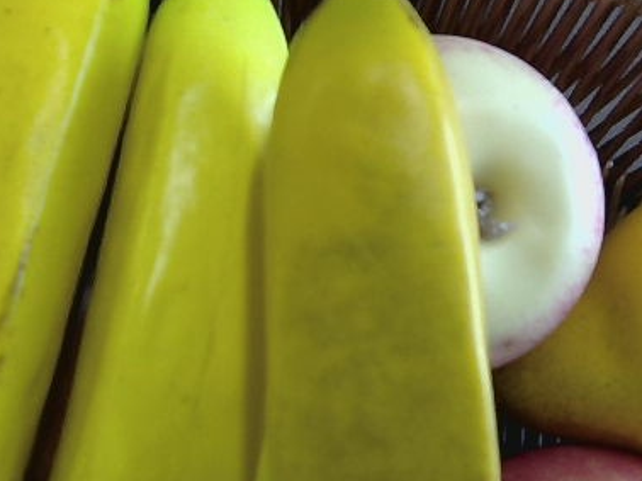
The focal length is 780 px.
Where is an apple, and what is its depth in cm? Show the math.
Pixel: (530, 148)
Edges: (509, 53), (556, 325)
Apparent size = √((556 − 509)² + (325 − 53)²) = 276 px
Physical size ≈ 6.0 cm
Depth = focal length × physical size ÷ apparent size = 780 × 6.0 ÷ 276 = 17.0 cm
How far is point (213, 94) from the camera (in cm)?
15.0
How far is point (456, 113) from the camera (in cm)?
11.7
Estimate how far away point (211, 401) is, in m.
0.142
